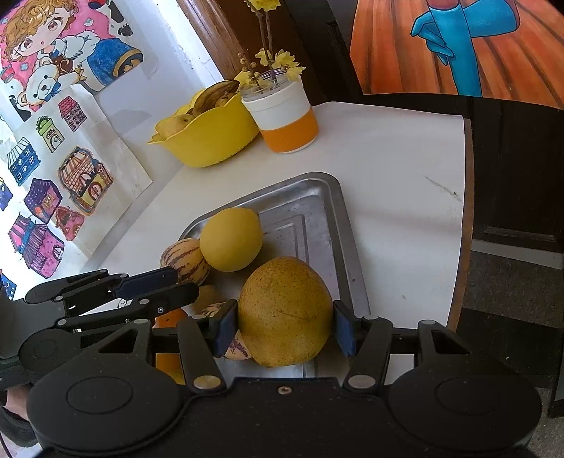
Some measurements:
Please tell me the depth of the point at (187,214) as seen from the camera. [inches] 14
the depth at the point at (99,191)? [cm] 35
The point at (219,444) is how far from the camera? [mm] 37
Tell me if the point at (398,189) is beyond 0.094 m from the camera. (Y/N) Y.
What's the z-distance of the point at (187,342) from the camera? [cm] 7
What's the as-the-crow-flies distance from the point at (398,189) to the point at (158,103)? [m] 0.44
